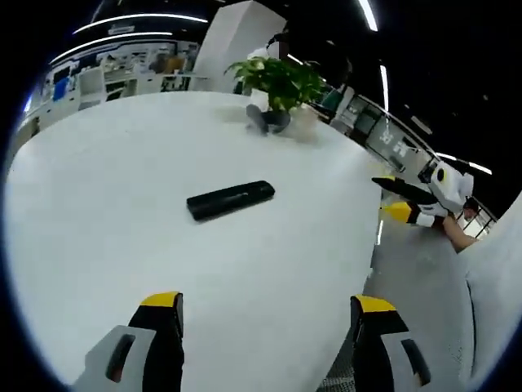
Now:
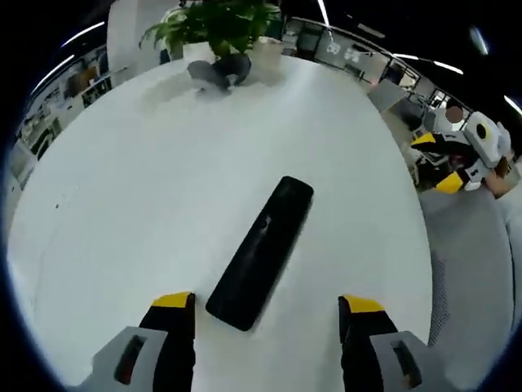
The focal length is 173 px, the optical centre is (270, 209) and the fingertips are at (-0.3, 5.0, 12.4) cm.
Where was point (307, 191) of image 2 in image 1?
[270, 190]
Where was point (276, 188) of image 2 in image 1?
[256, 182]
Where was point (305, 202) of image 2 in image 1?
[267, 196]
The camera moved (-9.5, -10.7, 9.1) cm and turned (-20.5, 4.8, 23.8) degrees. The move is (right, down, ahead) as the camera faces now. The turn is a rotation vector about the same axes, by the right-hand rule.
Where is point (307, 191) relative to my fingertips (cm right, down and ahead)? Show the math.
Same point in image 1: (270, 190)
Lens distortion: small
Corrected for the turn = (270, 190) rotated by (20.5, -4.8, -23.8) degrees = (233, 128)
Shift in x = 233 - 307 = -74 px
Pixels from centre = 233 - 270 = -37 px
Depth = (focal length * move right - pixels from centre * move ahead) / shift = (173 * (-9.5) - (-37) * 9.1) / (-74) = (-1643.5 - (-336.7)) / (-74) = -1306.8 / (-74) = 17.7 cm
Right of the camera = (x - centre x) * depth / focal length = (307 - 270) * 17.7 / 173 = 3.8 cm
Down from the camera = (y - centre y) * depth / focal length = (191 - 209) * 17.7 / 173 = -1.8 cm
Offset = (right, down, depth) - fingertips = (3.8, -1.8, 17.7) - (-0.3, 5.0, 12.4) = (4.1, -6.8, 5.3) cm
Between the fingers? no
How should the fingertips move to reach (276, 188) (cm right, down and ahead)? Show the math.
Same point in image 1: (256, 182)
Lens distortion: small
Corrected for the turn = (256, 182) rotated by (20.5, -4.8, -23.8) degrees = (214, 126)
Shift in x = 214 - 276 = -62 px
Pixels from centre = 214 - 270 = -56 px
Depth = (focal length * move right - pixels from centre * move ahead) / shift = (173 * (-9.5) - (-56) * 9.1) / (-62) = (-1643.5 - (-509.6)) / (-62) = -1133.9 / (-62) = 18.3 cm
Right of the camera = (x - centre x) * depth / focal length = (276 - 270) * 18.3 / 173 = 0.6 cm
Down from the camera = (y - centre y) * depth / focal length = (188 - 209) * 18.3 / 173 = -2.2 cm
Offset = (right, down, depth) - fingertips = (0.6, -2.2, 18.3) - (-0.3, 5.0, 12.4) = (0.9, -7.2, 5.9) cm
Between the fingers? no
